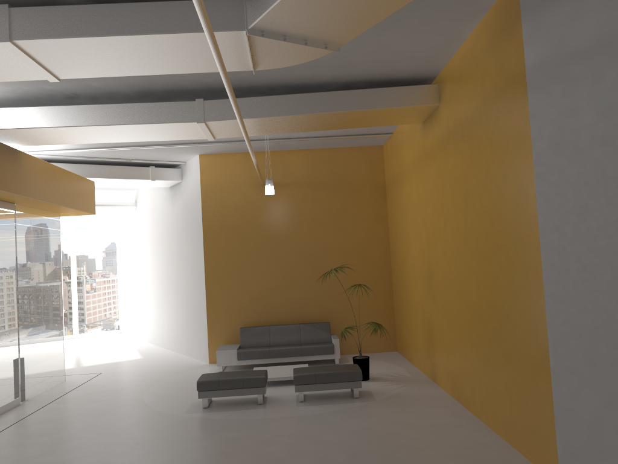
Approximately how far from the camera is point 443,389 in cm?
802

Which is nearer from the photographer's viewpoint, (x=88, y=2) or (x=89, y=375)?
(x=88, y=2)

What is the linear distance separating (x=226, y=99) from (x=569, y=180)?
457 centimetres

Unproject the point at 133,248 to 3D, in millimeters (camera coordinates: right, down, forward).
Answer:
(-5458, 496, 16603)

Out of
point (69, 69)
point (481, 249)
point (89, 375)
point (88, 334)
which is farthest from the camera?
point (88, 334)

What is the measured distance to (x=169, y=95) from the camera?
7.60 metres

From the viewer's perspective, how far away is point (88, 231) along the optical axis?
17913mm

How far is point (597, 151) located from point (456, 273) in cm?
311

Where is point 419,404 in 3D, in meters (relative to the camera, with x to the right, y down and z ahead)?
(1.52, 2.36, 7.33)

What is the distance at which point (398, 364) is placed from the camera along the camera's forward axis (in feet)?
33.2

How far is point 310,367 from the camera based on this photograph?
8.19 metres

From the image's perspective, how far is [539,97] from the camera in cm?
465

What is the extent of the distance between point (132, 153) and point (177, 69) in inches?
237

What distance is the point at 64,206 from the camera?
9682 millimetres

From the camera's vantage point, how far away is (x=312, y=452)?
18.8ft

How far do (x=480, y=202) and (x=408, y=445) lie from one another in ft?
9.13

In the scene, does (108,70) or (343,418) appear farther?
(343,418)

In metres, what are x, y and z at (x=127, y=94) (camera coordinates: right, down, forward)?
(-2.53, -1.91, 7.45)

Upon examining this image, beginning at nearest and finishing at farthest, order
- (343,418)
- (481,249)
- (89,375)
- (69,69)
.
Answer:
(69,69) < (481,249) < (343,418) < (89,375)

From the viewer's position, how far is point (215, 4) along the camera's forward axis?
4747mm

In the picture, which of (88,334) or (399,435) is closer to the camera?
(399,435)

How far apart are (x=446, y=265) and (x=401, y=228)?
9.48 ft

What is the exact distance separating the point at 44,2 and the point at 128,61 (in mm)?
846
